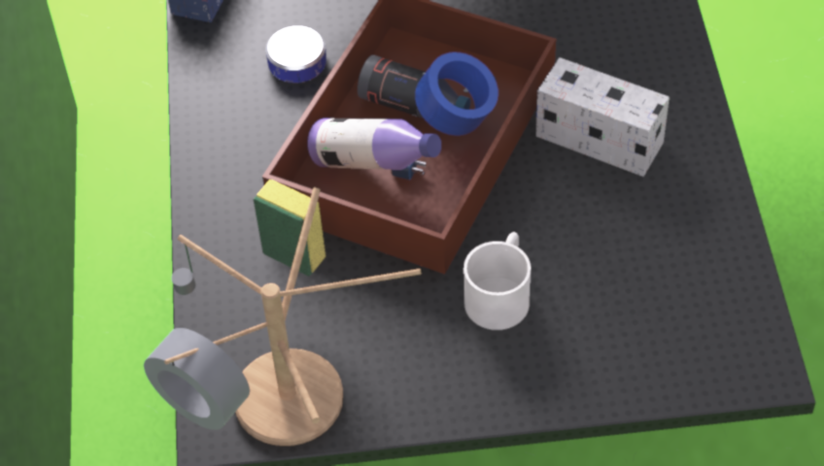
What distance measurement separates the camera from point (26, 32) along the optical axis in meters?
2.79

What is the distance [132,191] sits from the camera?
123.33 inches

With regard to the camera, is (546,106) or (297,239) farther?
(546,106)

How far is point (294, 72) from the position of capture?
94.52 inches

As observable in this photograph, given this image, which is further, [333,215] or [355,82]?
[355,82]

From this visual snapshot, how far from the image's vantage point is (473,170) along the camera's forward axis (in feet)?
7.58

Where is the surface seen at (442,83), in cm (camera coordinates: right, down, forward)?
(4.2, -20.4, 233.2)

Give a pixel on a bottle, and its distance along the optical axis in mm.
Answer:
(399,85), 2333 mm

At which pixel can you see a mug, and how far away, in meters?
(497, 283), 2.193 meters

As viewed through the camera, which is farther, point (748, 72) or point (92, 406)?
point (748, 72)

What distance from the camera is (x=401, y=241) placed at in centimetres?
219.6

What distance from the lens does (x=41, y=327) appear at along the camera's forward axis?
2652mm

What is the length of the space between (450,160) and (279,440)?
49.0 centimetres

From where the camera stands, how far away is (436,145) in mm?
2191

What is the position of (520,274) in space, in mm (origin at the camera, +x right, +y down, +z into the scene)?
(138, 53, 2169)

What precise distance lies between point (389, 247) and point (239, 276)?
330 millimetres

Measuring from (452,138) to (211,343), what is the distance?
1.913ft

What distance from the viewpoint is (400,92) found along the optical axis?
91.87 inches

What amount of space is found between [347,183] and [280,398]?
13.93 inches
